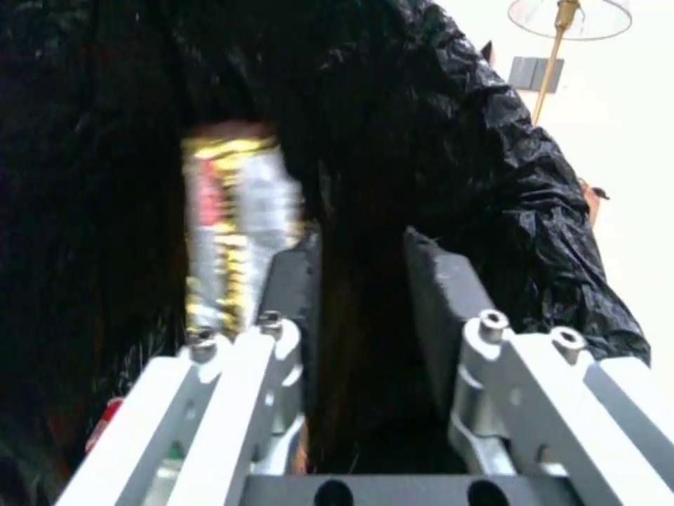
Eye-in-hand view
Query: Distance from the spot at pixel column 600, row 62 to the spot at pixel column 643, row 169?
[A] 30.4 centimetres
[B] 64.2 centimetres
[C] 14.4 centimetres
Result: [A] 30.4 centimetres
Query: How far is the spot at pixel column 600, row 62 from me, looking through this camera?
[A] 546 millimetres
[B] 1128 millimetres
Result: [B] 1128 millimetres
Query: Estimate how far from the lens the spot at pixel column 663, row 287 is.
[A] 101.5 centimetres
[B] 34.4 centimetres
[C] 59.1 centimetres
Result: [A] 101.5 centimetres
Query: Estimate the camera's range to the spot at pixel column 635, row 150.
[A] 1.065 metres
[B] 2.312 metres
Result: [A] 1.065 metres
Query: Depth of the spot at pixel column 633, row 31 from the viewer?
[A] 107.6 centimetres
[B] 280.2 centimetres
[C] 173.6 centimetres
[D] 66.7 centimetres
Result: [A] 107.6 centimetres
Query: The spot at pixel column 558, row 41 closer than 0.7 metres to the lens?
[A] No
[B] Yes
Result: [A] No
